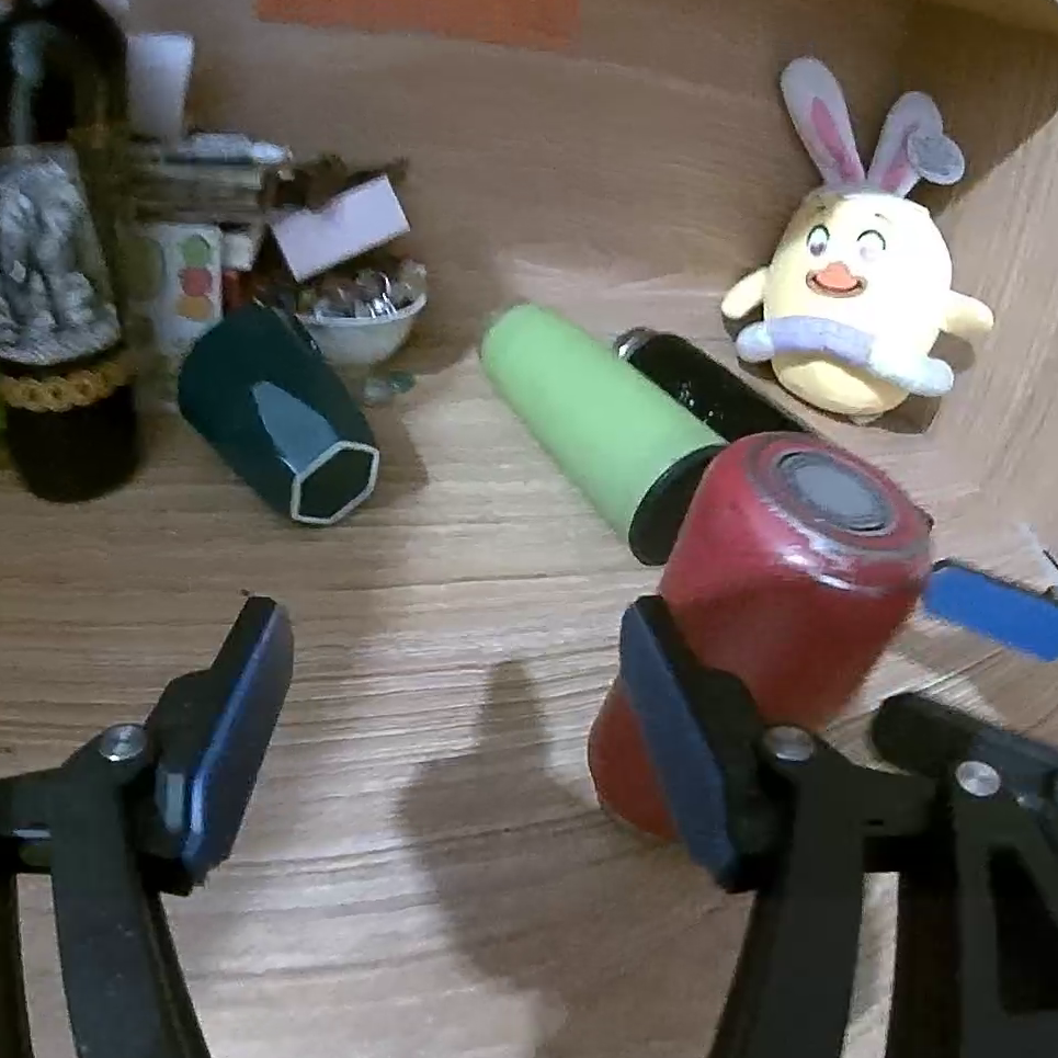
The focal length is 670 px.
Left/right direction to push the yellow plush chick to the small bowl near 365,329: left.
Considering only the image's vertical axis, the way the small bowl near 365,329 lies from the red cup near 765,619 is up.
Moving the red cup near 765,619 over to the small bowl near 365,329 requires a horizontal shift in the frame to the left.
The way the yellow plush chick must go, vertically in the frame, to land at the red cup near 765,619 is down.
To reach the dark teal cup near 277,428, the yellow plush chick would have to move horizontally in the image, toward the left.
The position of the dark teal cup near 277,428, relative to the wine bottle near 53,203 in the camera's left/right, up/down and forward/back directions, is 7.6cm right, 8.3cm down and 6.4cm forward.
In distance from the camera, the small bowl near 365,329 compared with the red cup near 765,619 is farther.
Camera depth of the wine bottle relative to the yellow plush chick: closer.
